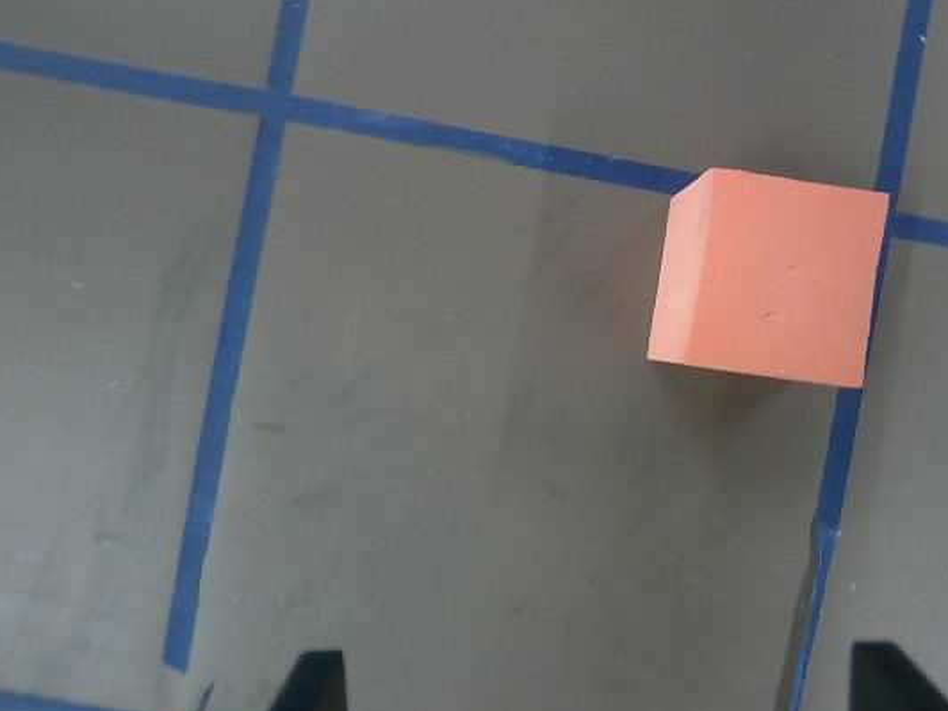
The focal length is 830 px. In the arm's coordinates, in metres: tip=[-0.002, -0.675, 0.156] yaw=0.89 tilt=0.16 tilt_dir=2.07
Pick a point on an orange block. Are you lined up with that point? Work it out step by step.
Orange block: at (767, 284)
Spot straight below the gripper: (542, 538)
Offset right in the picture ≈ 0.068 m
Offset up in the picture ≈ 0.087 m
Picture right, in the arm's axes = (cos(yaw), sin(yaw)) = (cos(0.89), sin(0.89)) = (0.629, 0.777)
Picture up, in the arm's axes = (-sin(yaw), cos(yaw)) = (-0.777, 0.629)
Move = offset right × picture right + offset up × picture up = 0.068 × (0.629, 0.777) + 0.087 × (-0.777, 0.629) = (-0.025, 0.108) m
Goal = tip + move = (-0.002, -0.675) + (-0.025, 0.108) = (-0.027, -0.567) m
Distance to move = √((-0.025)² + 0.108²) = 0.111 m
Lined up (within 0.02 m)? 0.111 ≥ 0.02, so no
